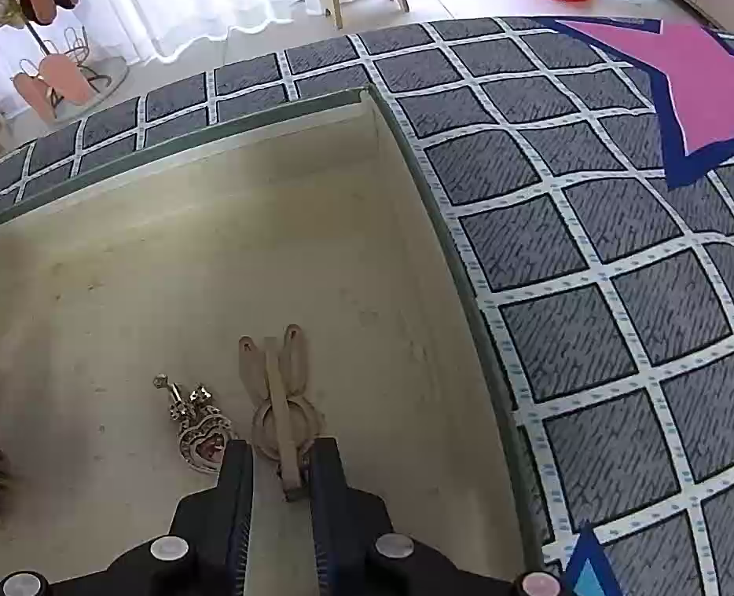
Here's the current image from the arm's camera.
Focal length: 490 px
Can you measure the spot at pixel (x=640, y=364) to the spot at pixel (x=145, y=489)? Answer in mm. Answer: approximately 158 millimetres
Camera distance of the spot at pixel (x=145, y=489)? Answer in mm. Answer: approximately 127 millimetres
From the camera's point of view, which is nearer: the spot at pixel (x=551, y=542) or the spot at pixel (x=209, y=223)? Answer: the spot at pixel (x=551, y=542)
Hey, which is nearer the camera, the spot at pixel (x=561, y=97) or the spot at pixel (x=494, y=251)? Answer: the spot at pixel (x=494, y=251)
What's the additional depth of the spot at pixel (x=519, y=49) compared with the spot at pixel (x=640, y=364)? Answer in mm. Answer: approximately 96 millimetres
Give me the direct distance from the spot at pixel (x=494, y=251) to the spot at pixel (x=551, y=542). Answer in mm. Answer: approximately 95 millimetres
